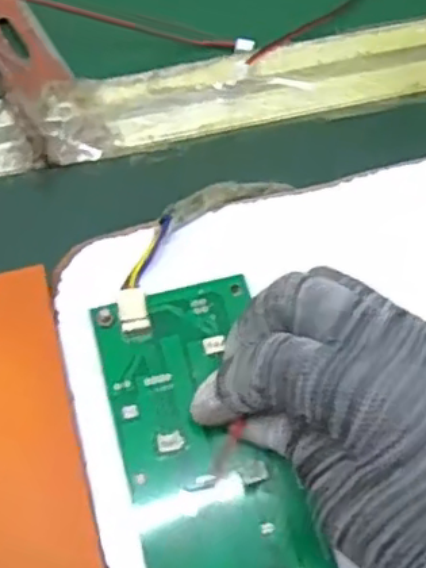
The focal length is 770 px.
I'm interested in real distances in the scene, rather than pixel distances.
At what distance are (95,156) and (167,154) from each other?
3.5 cm

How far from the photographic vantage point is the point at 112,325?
0.31m

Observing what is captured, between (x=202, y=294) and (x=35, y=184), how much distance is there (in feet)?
0.34

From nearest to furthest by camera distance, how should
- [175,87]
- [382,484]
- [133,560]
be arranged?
[382,484] → [133,560] → [175,87]

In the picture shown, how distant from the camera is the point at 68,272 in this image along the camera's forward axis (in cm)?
31.8

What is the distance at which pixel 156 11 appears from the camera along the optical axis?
492 mm

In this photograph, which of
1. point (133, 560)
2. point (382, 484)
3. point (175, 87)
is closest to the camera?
point (382, 484)

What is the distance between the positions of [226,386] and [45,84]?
183 mm

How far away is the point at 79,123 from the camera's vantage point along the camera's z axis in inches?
13.97

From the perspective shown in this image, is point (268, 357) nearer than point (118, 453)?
Yes

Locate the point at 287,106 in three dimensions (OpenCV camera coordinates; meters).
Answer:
(0.037, -0.088, 0.377)

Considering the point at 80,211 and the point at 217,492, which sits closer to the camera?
the point at 217,492

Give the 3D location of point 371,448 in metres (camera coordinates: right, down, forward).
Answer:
(0.045, 0.047, 0.237)

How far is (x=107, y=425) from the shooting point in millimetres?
296

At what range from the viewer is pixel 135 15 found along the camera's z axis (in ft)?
1.59

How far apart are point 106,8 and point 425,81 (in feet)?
0.68

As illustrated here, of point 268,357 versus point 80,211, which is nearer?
point 268,357

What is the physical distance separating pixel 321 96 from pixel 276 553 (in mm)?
211

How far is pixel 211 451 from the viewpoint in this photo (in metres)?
0.30

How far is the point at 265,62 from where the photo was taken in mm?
385

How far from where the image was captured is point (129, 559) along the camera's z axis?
0.28 metres

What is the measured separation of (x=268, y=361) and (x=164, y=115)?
0.16 meters

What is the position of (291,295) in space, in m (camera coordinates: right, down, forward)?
(0.026, 0.003, 0.264)
